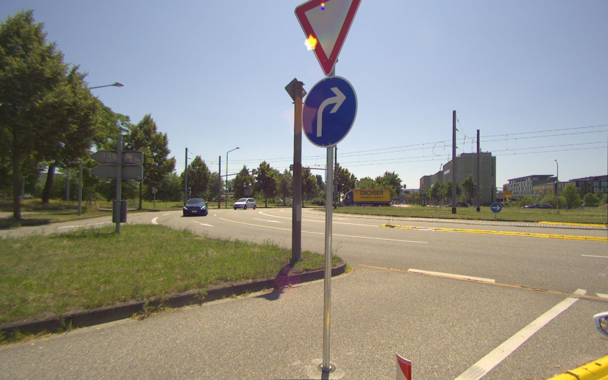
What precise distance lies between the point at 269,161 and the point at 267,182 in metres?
4.57

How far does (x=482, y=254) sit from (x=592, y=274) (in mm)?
2140

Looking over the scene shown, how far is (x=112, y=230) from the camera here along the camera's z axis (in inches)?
441

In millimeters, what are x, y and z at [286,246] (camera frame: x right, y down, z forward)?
(-521, 1381, 8297)

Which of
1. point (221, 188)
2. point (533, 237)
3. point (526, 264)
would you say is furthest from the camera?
point (221, 188)

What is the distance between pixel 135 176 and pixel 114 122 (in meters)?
30.7

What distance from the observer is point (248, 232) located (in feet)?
43.5

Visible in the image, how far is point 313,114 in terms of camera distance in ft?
9.46

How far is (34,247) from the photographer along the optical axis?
8076 millimetres

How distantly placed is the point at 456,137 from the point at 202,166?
47.4m

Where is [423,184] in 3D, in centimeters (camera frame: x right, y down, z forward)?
(2470, -163, 6577)

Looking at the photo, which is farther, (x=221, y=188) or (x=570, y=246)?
(x=221, y=188)

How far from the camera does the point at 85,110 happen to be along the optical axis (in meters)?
19.0

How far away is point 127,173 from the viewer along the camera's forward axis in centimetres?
1130

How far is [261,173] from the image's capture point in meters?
64.7

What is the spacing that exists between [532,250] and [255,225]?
11.1 meters

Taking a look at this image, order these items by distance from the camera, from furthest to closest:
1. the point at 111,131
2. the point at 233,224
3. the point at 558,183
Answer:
the point at 558,183 > the point at 111,131 > the point at 233,224

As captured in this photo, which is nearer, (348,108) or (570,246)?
(348,108)

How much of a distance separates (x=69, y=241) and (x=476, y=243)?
39.7 feet

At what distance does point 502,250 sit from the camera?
28.4 ft

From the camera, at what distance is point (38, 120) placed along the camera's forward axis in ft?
55.9

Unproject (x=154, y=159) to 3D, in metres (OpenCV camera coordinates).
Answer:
(-17.55, -3.62, 35.91)
